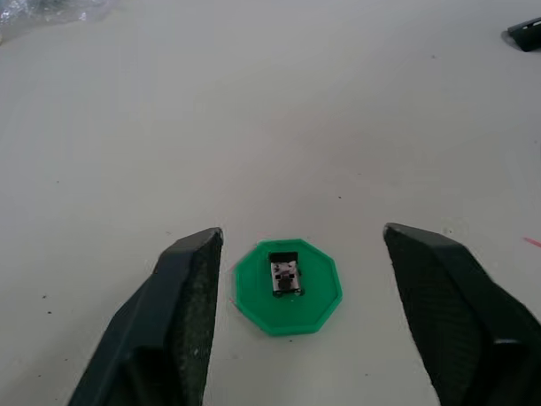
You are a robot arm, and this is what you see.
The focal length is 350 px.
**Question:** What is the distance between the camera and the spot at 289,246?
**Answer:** Around 6.7 in.

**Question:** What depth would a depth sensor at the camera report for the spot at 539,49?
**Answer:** 13.9 in, roughly.

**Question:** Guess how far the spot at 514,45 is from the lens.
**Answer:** It's 14.3 in away.

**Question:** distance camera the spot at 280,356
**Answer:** Somewhere near 5.3 in.

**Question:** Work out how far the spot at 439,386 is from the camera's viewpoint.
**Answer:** 2.8 in from the camera.

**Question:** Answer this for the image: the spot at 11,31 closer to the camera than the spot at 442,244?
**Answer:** No

